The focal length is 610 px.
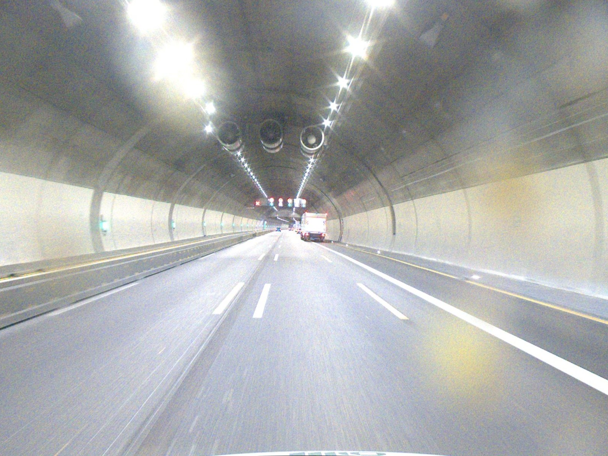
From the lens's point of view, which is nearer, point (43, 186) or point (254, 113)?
point (43, 186)

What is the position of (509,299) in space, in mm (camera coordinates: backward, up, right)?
(-13507, -1495, 4511)

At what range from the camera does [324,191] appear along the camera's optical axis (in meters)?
79.3

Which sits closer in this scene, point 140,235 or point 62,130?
point 62,130

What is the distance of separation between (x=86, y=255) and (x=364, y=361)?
23.2 m

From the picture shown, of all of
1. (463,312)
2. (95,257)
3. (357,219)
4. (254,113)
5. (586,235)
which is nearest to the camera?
(463,312)

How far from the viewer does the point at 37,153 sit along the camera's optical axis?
21987mm

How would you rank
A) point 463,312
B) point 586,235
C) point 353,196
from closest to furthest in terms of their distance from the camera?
point 463,312 < point 586,235 < point 353,196

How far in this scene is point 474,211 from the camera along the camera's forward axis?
23635 millimetres

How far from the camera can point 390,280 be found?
18068 millimetres

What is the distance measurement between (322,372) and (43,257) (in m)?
19.9

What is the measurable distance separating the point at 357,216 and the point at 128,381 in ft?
184

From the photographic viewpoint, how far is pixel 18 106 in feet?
61.7

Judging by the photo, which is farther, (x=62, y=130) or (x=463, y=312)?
(x=62, y=130)

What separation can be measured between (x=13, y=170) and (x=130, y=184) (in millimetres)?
14927

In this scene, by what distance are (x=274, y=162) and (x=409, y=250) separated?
33481 mm

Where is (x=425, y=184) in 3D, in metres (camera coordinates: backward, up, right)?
(-30.10, 2.02, 5.98)

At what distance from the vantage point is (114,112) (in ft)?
83.0

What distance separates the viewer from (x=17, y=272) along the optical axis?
18532 mm

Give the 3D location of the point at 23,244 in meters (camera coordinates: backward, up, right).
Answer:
(-22.11, -0.56, -10.09)

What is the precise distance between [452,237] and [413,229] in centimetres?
827

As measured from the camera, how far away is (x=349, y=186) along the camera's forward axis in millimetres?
55779

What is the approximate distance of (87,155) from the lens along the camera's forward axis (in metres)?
26.6
